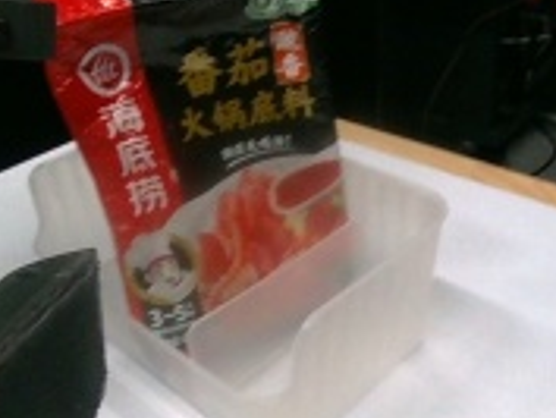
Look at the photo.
[request] how far away is the spot at pixel (450,70) from the spot at pixel (186,174)
A: 12.3 inches
B: 123.6 inches
C: 57.2 inches
D: 26.5 inches
[reply] C
[request] The spot at pixel (450,70) — depth?
A: 118.8 inches
B: 66.9 inches
[reply] B
[request] how about the spot at pixel (362,268), is it farther than 10 inches from the camera
A: Yes
B: No
[reply] A
[request] What's the z-distance of the spot at pixel (485,246) from the camera?
A: 18.5 inches
B: 27.9 inches
C: 42.1 inches
D: 12.3 inches
[reply] A
[request] What's the distance from my viewpoint to the spot at pixel (124,278)?
A: 3.3 inches
B: 1.6 inches
C: 6.9 inches
D: 14.4 inches
[reply] D
[request] Guess how far the spot at pixel (171,174) is from the lens.
A: 14.1 inches
B: 7.4 inches
[reply] A
[request] the depth at the spot at pixel (325,130)?
A: 55.5 inches
B: 105.1 inches
C: 29.3 inches
D: 15.4 inches
[reply] D
[request] The spot at pixel (186,174): more than 30 inches from the lens or not?
A: No
B: Yes
[reply] A
